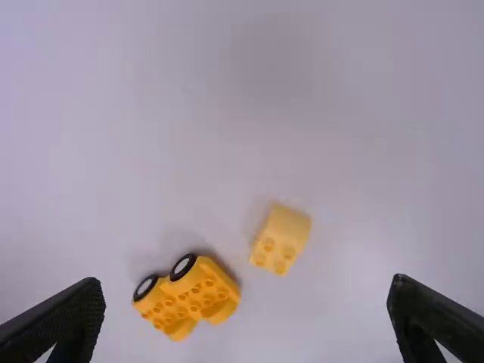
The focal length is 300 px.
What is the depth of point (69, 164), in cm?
23.7
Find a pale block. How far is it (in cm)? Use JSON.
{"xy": [282, 240], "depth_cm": 22.2}
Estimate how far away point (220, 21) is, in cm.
18.0
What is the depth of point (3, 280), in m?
0.309
